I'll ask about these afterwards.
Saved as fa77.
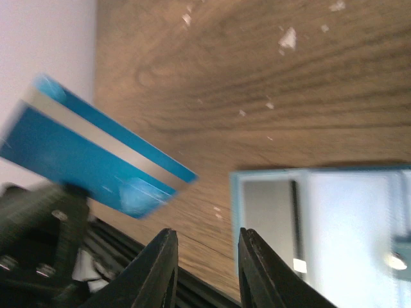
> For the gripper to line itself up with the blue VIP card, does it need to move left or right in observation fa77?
left
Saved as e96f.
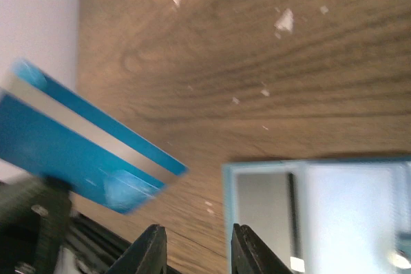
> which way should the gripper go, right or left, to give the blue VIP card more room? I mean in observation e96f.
right
